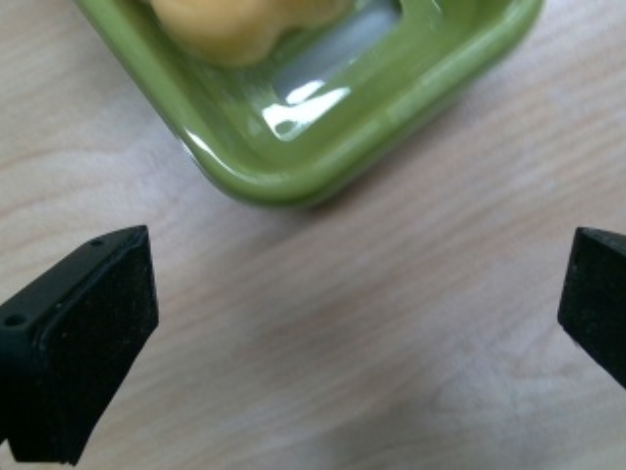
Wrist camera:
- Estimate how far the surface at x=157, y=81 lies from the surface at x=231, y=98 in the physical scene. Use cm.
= 2.9
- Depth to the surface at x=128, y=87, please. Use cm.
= 13.3
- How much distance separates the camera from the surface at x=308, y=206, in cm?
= 12.0
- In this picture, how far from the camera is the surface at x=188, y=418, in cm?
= 14.0
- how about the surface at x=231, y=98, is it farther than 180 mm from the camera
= no
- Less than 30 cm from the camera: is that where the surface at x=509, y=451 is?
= yes
